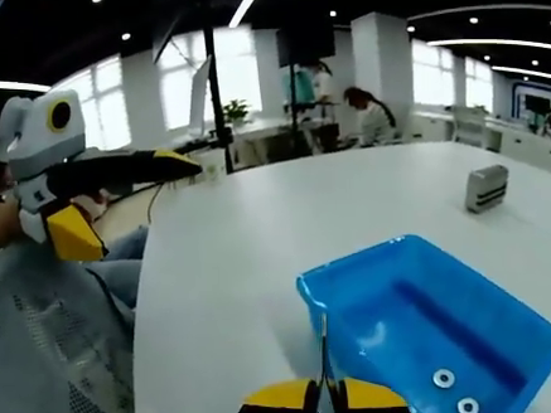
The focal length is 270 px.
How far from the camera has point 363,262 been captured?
0.668ft

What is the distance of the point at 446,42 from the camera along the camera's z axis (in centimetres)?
373.2

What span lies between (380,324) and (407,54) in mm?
4509

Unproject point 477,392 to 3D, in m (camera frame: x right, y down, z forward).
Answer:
(0.130, 0.120, 0.105)

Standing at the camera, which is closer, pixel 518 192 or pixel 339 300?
pixel 339 300

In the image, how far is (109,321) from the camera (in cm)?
21.3

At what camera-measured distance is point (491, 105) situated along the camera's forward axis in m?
4.71

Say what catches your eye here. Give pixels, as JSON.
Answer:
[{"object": "tweezers", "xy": [324, 354]}]

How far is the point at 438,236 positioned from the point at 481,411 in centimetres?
24.4

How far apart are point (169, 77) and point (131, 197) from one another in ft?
6.41

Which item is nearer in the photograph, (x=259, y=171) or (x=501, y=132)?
(x=259, y=171)

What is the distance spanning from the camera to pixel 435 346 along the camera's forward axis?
5.98 inches

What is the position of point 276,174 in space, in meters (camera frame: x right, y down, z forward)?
(0.002, -0.080, 0.661)

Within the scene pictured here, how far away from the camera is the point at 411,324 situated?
0.585 ft

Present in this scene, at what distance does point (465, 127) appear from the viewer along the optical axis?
88.04 inches

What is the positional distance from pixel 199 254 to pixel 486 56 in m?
6.95

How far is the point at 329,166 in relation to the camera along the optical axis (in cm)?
66.3

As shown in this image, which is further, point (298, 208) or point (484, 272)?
point (298, 208)
